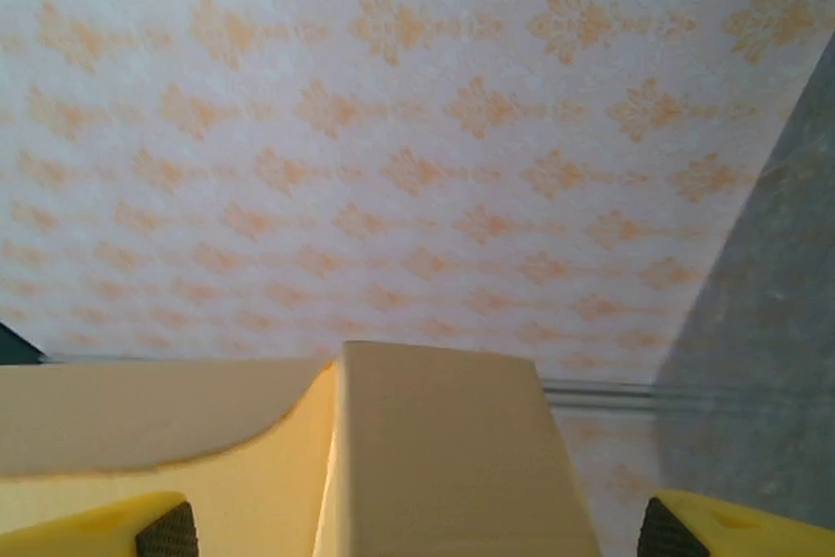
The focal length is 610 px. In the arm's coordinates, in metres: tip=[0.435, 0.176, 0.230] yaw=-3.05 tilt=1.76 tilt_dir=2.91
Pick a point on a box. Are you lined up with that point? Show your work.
Box: at (385, 500)
Where the gripper would land, going straight down: (416, 517)
Offset right in the image ≈ 0.001 m
Offset up in the image ≈ -0.002 m
Image right, in the arm's axes = (cos(yaw), sin(yaw)) = (cos(-3.05), sin(-3.05)) = (-0.996, -0.091)
Image up, in the arm's axes = (-sin(yaw), cos(yaw)) = (0.091, -0.996)
Move = offset right × image right + offset up × image up = 0.001 × (-0.996, -0.091) + (-0.002) × (0.091, -0.996) = (-0.001, 0.002) m
Goal = tip + move = (0.435, 0.176) + (-0.001, 0.002) = (0.434, 0.178) m
Distance to move = √((-0.001)² + 0.002²) = 0.002 m
Lined up (within 0.02 m)? 0.002 < 0.02, so yes
